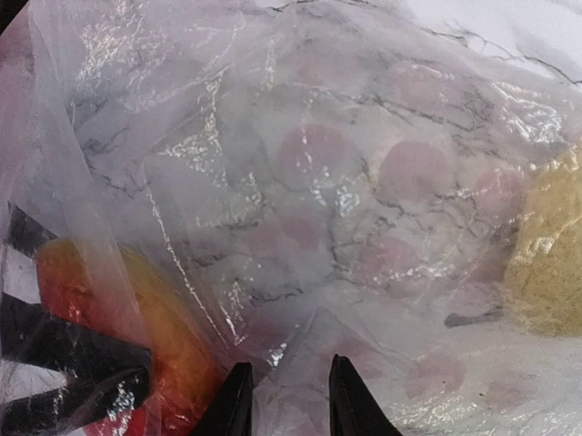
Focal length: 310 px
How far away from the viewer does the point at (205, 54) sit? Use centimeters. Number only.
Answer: 13.0
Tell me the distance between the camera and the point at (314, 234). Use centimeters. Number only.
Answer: 11.6
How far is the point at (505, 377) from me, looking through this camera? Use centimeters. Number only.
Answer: 10.0
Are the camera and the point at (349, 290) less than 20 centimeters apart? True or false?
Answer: true
